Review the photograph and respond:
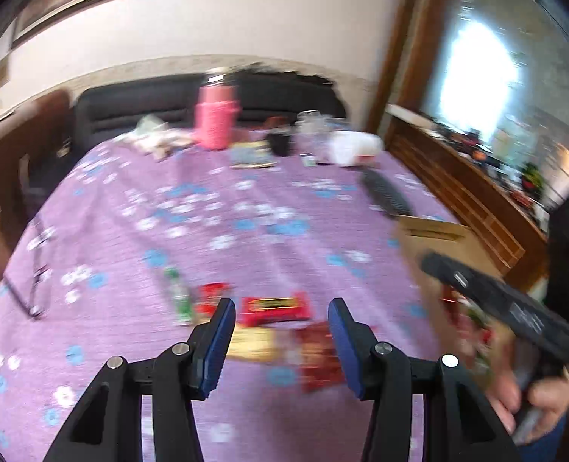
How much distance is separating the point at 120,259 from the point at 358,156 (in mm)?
488

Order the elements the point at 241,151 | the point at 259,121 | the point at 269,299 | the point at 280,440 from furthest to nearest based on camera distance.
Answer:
the point at 259,121 → the point at 241,151 → the point at 269,299 → the point at 280,440

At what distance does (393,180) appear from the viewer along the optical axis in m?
0.531

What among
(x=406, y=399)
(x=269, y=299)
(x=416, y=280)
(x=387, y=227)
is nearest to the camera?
(x=406, y=399)

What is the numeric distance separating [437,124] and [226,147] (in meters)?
1.304

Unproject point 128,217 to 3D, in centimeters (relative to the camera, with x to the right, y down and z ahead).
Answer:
(-22.4, -2.3, 28.1)

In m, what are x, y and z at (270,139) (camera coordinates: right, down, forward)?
(-0.031, -0.207, 0.499)

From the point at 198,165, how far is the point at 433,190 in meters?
1.084

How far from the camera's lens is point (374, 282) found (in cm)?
28.0

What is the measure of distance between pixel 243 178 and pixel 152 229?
0.600ft

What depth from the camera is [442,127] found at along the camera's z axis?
3.464 ft

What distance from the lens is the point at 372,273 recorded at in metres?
0.291

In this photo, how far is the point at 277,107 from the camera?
130.9 cm

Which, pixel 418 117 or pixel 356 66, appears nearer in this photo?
pixel 418 117

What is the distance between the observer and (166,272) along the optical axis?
0.236 meters

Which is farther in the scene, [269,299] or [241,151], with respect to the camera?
[241,151]

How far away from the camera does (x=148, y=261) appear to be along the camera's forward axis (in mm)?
239

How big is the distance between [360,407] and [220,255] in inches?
8.97

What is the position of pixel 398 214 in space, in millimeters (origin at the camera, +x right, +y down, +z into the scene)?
(200, -30, 375)

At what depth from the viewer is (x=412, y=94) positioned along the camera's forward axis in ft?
3.742

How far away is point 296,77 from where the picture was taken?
4.308 ft

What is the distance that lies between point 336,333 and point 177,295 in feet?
0.616

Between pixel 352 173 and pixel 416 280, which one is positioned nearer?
pixel 416 280
